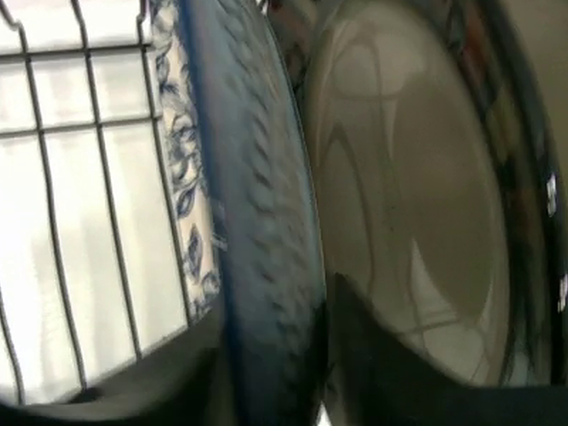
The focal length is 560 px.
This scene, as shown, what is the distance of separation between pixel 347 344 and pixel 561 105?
0.383ft

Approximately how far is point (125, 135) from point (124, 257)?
0.209 feet

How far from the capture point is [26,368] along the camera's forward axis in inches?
10.88

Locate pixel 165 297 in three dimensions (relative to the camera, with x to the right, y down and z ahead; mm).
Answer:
(-61, 44, 295)

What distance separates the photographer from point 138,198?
0.973 ft

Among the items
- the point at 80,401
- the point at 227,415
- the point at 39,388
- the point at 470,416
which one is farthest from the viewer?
the point at 39,388

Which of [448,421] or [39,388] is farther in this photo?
[39,388]

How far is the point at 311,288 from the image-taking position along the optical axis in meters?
0.122

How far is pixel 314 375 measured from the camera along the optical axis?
0.392ft

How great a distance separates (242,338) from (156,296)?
0.640 feet

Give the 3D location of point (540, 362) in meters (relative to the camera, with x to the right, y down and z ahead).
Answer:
(0.054, 0.032, 0.115)

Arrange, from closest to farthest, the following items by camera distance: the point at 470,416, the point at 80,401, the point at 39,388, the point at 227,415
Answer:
the point at 470,416, the point at 80,401, the point at 227,415, the point at 39,388

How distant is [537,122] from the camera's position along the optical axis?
0.342ft

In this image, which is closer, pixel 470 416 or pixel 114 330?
pixel 470 416

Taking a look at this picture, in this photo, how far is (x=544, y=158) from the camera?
104 mm

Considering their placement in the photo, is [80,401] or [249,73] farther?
[249,73]

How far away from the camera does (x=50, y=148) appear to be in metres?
0.289

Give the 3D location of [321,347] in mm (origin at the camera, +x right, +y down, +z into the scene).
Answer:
(8, 29, 123)

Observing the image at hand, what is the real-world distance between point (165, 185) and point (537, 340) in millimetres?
221

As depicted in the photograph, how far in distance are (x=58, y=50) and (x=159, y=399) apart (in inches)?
10.49

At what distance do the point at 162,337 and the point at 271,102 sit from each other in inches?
7.93

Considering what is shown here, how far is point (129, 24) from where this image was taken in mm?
304

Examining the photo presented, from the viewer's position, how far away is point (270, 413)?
10.9 cm
